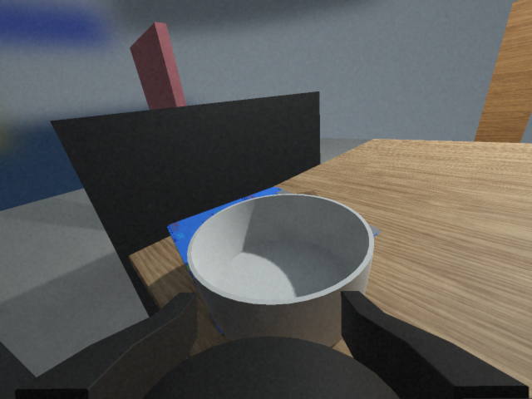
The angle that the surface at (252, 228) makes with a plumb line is 6°.
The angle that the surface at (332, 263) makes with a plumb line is 90°.
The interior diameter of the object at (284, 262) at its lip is 8.6 inches.
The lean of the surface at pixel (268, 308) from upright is 0°.
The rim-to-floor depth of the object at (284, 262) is 3.5 inches.
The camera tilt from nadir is 66°.
